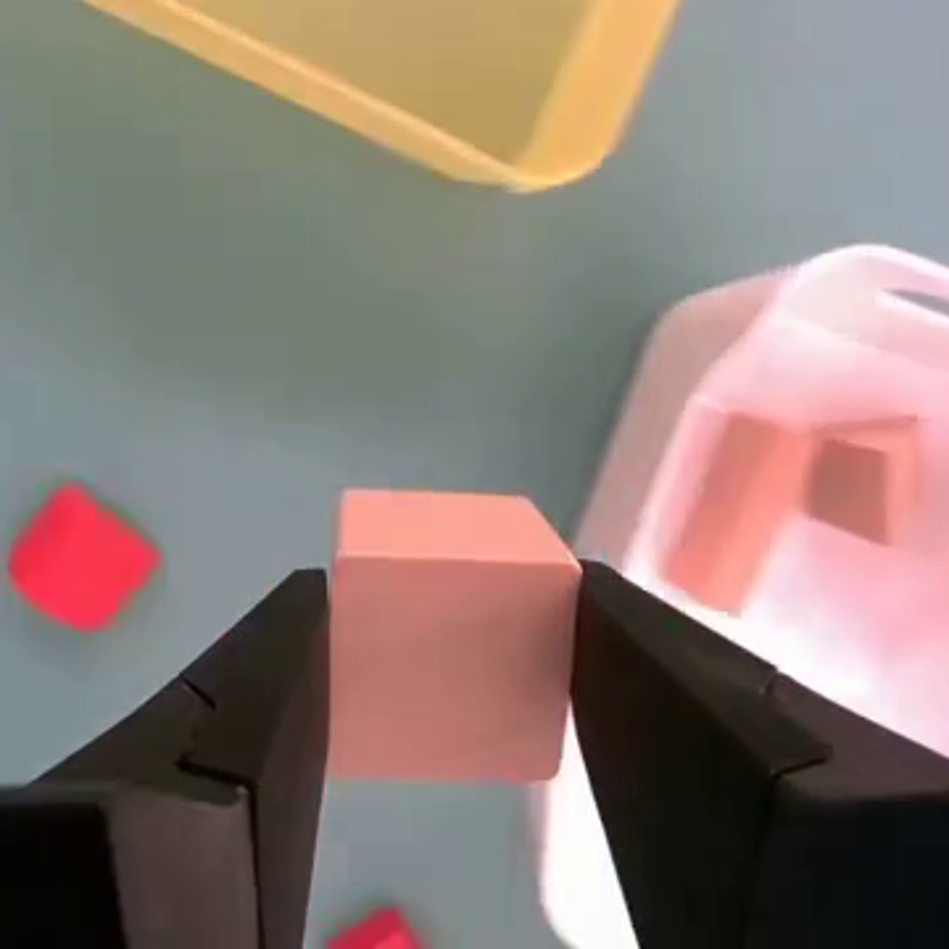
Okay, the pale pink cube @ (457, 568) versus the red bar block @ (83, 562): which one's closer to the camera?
the pale pink cube

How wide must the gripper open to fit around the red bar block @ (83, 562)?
1.5 inches

